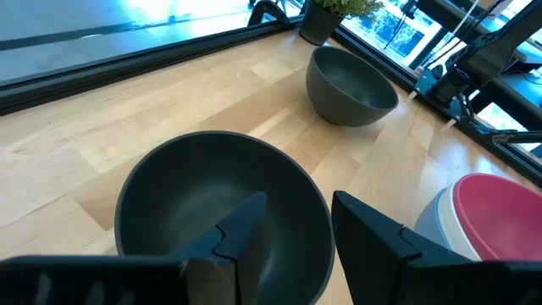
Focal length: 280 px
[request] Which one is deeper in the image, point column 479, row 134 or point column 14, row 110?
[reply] point column 479, row 134
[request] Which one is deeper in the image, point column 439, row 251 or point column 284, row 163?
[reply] point column 284, row 163
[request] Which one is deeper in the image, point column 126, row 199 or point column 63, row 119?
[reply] point column 63, row 119
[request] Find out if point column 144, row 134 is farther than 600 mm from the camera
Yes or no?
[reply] no
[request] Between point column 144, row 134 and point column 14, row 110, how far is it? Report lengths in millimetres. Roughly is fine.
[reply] 111 mm
